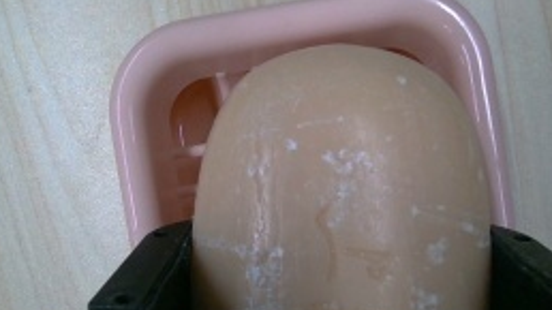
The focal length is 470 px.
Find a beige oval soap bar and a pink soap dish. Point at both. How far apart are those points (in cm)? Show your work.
Beige oval soap bar: at (343, 204), depth ≈ 7.2 cm
Pink soap dish: at (193, 58), depth ≈ 9.5 cm
Difference across the image ≈ 4.1 cm
Depth difference = 9.5 - 7.2 = 2.3 cm
Straight-line distance = √(difference across the image² + depth difference²) = √(4.1² + 2.3²) = 4.7 cm
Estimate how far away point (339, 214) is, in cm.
7.2
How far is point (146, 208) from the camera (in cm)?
9.9
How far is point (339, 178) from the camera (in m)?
0.072
